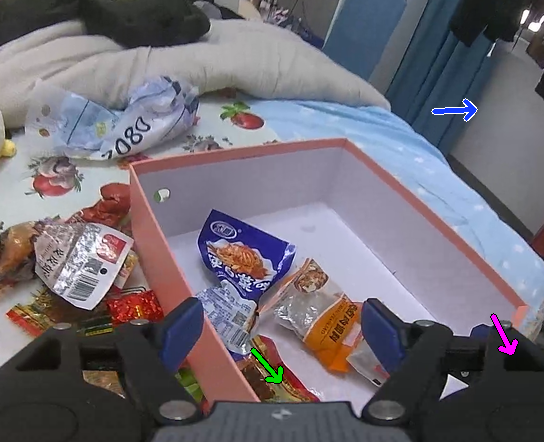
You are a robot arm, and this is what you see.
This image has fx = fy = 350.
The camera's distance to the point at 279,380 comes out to 29.6 centimeters.
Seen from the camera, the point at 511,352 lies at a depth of 7.6 centimeters.
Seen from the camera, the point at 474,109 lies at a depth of 194.6 centimeters.
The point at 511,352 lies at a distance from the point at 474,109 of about 237.2 centimeters.
